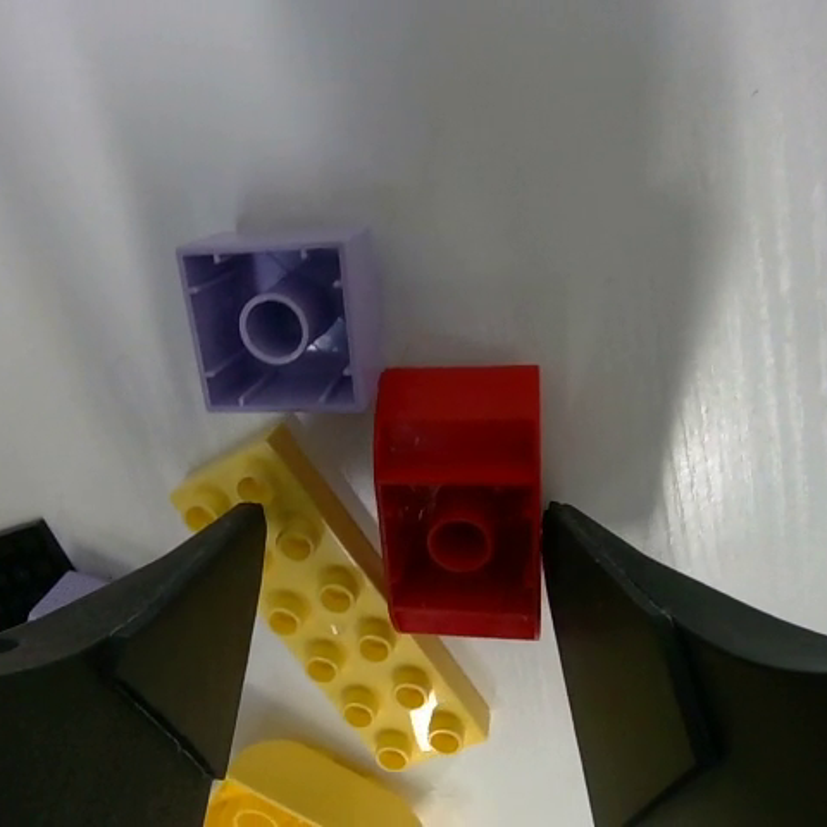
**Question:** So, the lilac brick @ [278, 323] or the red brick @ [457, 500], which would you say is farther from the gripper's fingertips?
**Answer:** The lilac brick.

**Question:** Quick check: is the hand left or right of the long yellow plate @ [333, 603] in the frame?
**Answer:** Right.

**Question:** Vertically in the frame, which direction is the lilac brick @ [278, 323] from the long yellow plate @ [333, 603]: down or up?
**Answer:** Up.

